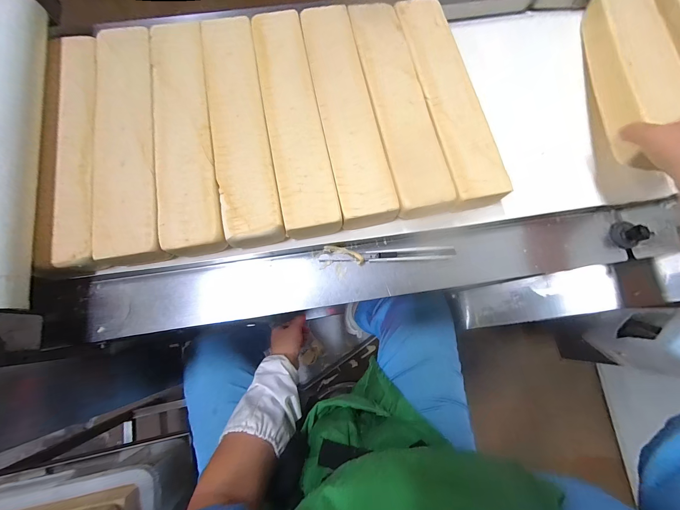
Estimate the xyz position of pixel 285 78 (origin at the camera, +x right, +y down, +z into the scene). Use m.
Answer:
(-0.082, -0.264, 0.427)

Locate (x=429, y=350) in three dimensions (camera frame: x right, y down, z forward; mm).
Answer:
(174, 187, 560)

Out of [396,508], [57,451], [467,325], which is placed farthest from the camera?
[57,451]

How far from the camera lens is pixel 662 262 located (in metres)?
0.431

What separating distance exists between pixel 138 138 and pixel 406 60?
0.406 meters

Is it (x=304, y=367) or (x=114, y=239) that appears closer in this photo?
(x=114, y=239)

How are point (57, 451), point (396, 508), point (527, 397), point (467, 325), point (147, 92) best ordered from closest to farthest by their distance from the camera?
point (396, 508)
point (147, 92)
point (467, 325)
point (57, 451)
point (527, 397)

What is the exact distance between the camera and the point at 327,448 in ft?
1.280

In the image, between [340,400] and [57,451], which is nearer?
[340,400]

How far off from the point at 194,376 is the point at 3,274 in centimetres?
29.5

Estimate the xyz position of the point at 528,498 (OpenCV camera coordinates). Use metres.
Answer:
(0.133, 0.171, 0.202)

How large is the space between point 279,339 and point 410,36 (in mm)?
566

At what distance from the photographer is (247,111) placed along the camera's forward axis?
412mm

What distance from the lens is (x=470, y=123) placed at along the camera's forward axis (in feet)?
1.358

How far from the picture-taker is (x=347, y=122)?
409mm

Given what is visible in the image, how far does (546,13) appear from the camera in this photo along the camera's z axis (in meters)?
0.532

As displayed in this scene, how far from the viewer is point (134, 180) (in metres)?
0.378

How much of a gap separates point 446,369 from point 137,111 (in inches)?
26.27

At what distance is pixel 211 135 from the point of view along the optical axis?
402 mm

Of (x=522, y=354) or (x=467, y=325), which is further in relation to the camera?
(x=522, y=354)

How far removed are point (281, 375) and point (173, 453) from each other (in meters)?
0.249

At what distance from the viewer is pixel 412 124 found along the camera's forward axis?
41.3cm

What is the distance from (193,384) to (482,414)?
1.143 m
